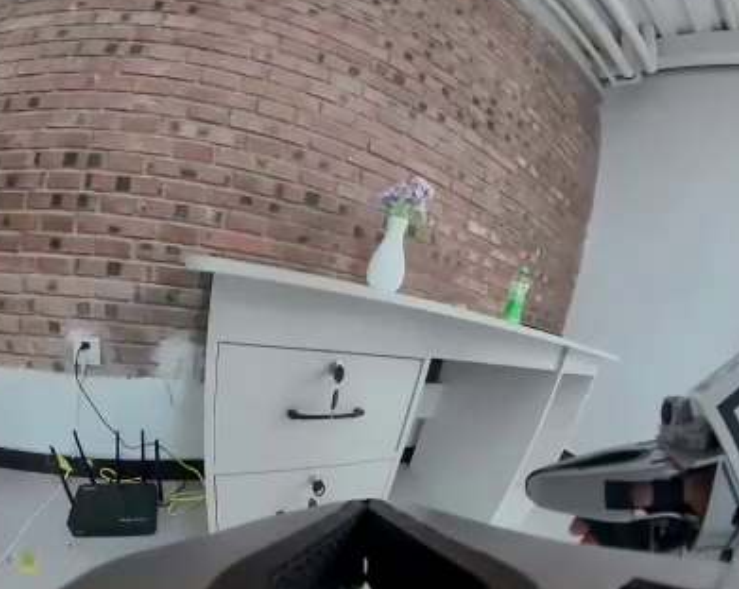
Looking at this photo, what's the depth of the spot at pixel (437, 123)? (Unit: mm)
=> 1049
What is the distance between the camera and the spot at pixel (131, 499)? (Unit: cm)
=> 52.4
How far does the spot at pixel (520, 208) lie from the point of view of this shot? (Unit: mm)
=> 1316
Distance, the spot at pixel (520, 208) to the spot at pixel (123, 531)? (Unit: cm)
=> 192.7
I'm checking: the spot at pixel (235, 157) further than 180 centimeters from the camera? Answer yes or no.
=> no
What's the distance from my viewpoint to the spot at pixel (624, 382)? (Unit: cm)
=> 126.9
